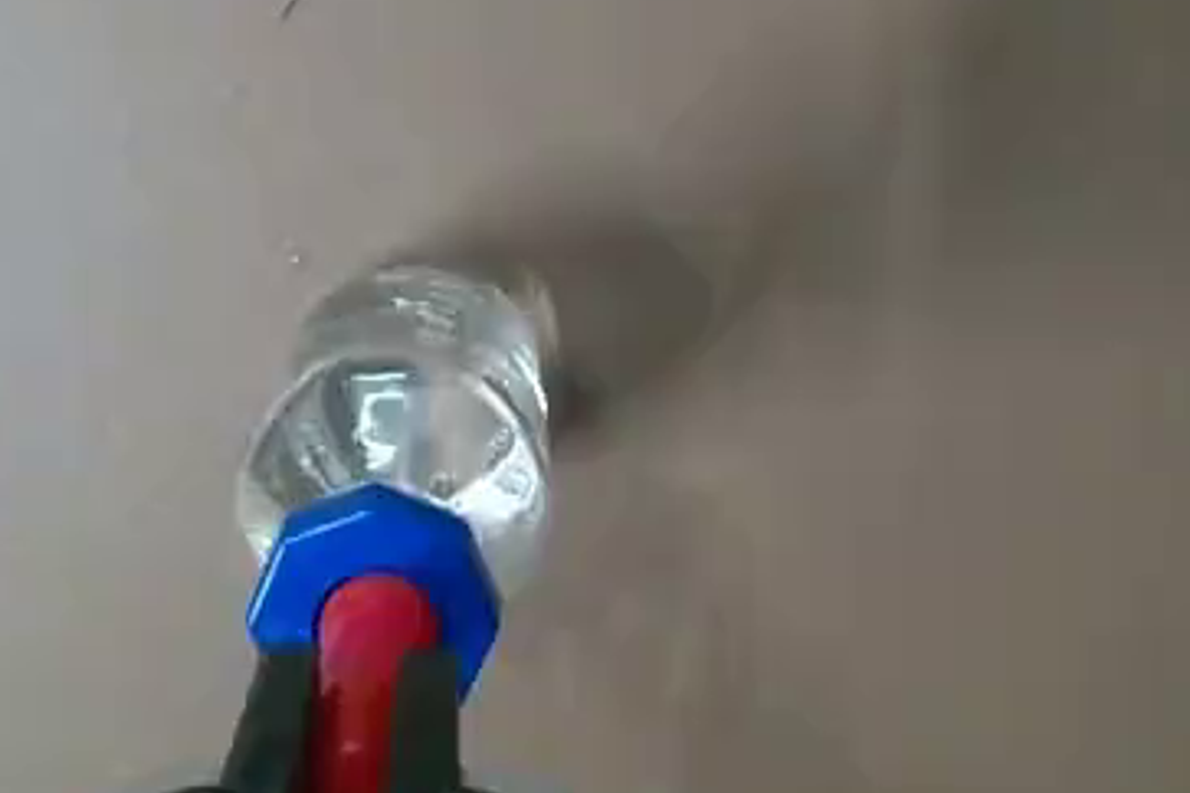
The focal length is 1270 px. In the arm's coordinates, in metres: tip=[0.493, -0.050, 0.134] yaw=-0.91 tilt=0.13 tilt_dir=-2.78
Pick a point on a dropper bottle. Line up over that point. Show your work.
Dropper bottle: pixel (395, 430)
Going straight down, the gripper lands at: (372, 658)
Error right in the image ≈ -0.001 m
Error up in the image ≈ 0.013 m
Image right, in the arm's axes = (cos(yaw), sin(yaw)) = (cos(-0.91), sin(-0.91)) = (0.614, -0.790)
Image up, in the arm's axes = (-sin(yaw), cos(yaw)) = (0.790, 0.614)
Move = error right * image right + error up * image up = -0.001 * (0.614, -0.790) + 0.013 * (0.790, 0.614) = (0.010, 0.009) m
New position = tip + move = (0.493, -0.050) + (0.010, 0.009) = (0.503, -0.041) m
Distance to move = sqrt(0.010^2 + 0.009^2) = 0.013 m
Already lined up (within 0.02 m)? 0.013 < 0.02, so yes
